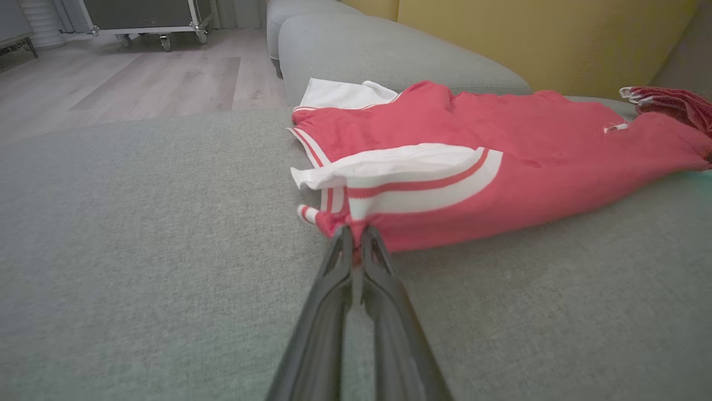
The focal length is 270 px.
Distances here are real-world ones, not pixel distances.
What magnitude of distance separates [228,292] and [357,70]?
560 mm

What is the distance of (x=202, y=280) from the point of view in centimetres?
14.2

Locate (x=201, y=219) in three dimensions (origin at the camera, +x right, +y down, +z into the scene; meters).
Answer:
(-0.099, 0.005, 0.174)

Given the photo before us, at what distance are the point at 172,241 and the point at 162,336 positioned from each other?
0.058m

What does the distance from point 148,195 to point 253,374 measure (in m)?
0.152

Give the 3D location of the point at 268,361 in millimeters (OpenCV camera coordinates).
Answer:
(-38, 66, 118)

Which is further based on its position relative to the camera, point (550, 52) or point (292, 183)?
point (550, 52)

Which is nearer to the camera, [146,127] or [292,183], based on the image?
[292,183]

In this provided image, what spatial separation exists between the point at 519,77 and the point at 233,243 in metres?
0.794

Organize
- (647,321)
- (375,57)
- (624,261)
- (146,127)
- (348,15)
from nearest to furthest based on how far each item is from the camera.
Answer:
(647,321)
(624,261)
(146,127)
(375,57)
(348,15)

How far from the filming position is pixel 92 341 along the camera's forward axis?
118 millimetres

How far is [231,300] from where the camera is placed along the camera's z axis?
0.447ft

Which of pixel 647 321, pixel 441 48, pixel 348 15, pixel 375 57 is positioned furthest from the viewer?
pixel 348 15

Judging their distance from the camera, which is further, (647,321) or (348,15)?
(348,15)

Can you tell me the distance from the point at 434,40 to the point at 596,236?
915mm

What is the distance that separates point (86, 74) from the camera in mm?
1544

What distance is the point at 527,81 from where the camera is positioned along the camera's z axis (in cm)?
72.1

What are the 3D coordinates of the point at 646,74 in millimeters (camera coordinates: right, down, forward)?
(736, -350, 643)

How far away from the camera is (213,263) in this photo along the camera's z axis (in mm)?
151

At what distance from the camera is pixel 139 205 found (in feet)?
0.600

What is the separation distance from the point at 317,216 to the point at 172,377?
0.094 meters

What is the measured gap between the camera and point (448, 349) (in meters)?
0.127

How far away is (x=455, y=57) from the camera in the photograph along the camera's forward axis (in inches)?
27.37
